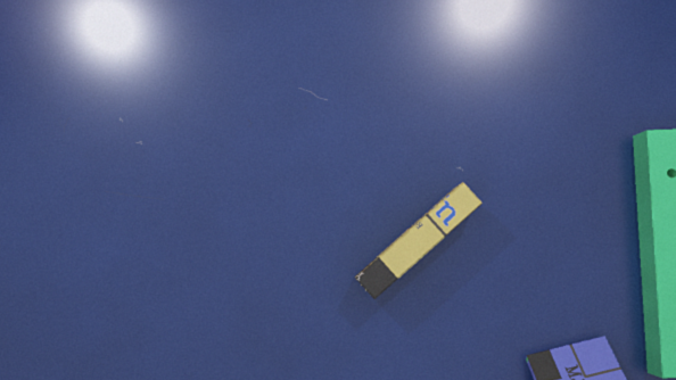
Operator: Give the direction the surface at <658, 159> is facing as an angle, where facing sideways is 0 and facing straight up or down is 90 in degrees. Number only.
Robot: 90
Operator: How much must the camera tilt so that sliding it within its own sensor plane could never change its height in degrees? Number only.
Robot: 6
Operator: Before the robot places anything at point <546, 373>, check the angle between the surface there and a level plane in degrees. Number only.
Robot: 32
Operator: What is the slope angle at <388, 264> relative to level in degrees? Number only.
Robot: 0
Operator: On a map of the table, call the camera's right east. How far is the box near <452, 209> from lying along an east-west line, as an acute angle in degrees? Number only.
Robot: 42
